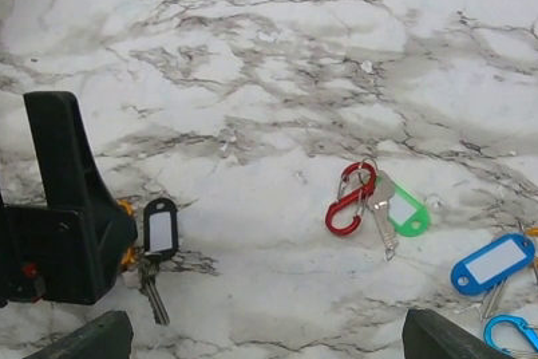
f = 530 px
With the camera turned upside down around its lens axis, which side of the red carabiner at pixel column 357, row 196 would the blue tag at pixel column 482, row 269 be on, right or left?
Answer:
Left
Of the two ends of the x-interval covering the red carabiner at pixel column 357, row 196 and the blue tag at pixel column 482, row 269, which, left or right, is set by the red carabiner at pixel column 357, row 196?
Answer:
Left
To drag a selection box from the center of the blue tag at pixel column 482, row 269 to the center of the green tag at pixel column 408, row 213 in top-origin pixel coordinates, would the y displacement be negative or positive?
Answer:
Negative
